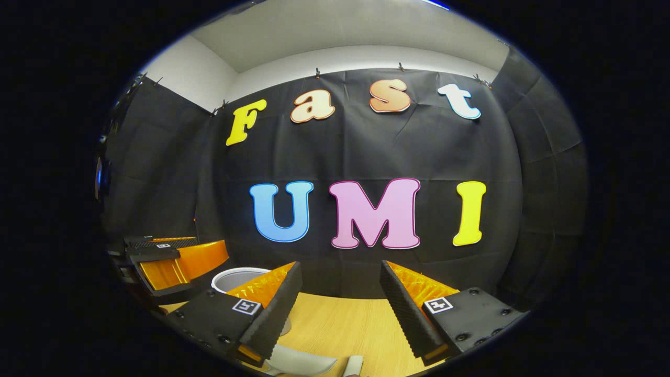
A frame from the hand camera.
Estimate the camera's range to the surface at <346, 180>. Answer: The depth of the surface at <346, 180> is 0.494 m.
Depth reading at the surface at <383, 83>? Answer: Looking through the camera, the surface at <383, 83> is about 0.488 m away.
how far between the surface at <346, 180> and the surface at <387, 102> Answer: The distance from the surface at <346, 180> to the surface at <387, 102> is 0.346 m.
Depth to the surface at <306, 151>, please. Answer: The depth of the surface at <306, 151> is 0.531 m.
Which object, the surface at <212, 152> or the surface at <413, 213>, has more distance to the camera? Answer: Checking the surface at <212, 152> against the surface at <413, 213>, the farther from the camera turns out to be the surface at <212, 152>.
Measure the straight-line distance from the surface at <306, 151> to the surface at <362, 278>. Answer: Taking depth into account, the surface at <306, 151> and the surface at <362, 278> are 0.516 m apart.
